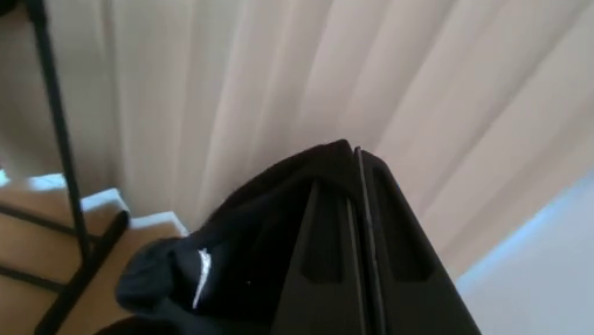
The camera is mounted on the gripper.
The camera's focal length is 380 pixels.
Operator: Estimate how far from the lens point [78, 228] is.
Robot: Around 0.969 meters
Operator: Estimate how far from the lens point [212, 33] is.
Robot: Around 0.779 meters
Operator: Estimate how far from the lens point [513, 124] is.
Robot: Around 0.718 meters
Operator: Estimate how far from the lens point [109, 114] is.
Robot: Around 1.060 meters
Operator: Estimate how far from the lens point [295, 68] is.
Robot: Around 0.782 meters
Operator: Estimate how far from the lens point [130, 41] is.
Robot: Around 0.822 meters
